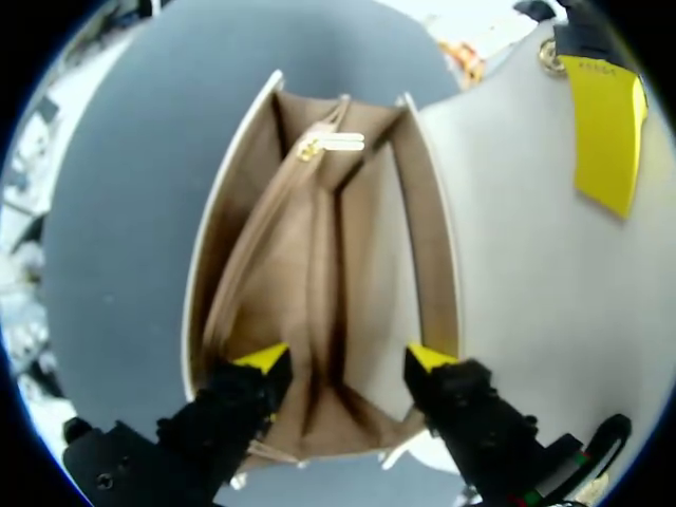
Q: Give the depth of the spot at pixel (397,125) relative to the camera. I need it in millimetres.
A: 124 millimetres or so.
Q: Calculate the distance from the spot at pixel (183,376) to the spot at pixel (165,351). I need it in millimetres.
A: About 26 millimetres apart.
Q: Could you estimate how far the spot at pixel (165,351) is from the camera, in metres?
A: Roughly 0.127 metres from the viewpoint.
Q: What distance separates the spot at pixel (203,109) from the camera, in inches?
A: I'd say 5.8 inches.
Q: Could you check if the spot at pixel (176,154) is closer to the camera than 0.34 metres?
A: Yes
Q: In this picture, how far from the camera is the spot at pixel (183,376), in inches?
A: It's about 5.2 inches away.
